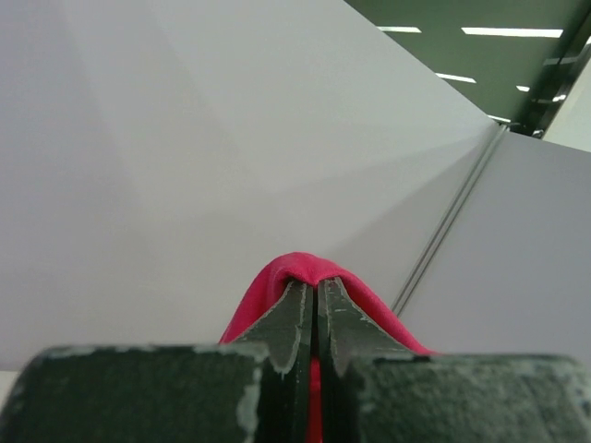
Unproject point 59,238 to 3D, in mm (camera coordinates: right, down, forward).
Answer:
(-431, 32, 760)

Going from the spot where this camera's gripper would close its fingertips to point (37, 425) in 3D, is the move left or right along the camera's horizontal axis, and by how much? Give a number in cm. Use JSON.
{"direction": "left", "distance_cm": 2.7}

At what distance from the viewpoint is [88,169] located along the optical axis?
0.734 metres

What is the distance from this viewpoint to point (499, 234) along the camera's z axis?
1.030m

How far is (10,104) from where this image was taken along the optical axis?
654mm

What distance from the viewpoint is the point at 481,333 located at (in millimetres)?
990

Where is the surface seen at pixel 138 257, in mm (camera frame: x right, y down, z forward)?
(-317, 73, 835)

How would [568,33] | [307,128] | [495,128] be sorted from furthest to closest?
[568,33], [495,128], [307,128]

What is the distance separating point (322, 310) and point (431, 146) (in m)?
1.029

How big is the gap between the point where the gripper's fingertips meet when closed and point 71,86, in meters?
0.689

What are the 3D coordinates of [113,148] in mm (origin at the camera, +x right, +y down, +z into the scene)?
(-325, -131, 737)

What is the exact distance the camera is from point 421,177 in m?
1.064

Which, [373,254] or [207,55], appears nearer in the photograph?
[207,55]

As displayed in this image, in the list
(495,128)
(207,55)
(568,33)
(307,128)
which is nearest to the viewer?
(207,55)

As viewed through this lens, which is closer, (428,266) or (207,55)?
(207,55)

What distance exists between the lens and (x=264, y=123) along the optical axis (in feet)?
2.721

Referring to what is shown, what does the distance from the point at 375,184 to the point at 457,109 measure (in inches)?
11.78

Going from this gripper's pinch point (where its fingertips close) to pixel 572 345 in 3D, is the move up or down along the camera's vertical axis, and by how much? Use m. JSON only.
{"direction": "down", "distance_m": 0.251}

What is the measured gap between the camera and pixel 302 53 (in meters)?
0.802

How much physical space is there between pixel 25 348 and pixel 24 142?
41.0 centimetres

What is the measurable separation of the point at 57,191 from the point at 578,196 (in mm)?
1099

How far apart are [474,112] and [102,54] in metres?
0.884

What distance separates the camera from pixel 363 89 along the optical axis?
2.915ft

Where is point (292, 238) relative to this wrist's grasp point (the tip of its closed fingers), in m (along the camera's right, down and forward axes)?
(-0.014, 0.022, 0.822)

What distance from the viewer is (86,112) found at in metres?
0.698

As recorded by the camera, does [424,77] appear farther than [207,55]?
Yes

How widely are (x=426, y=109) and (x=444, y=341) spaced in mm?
621
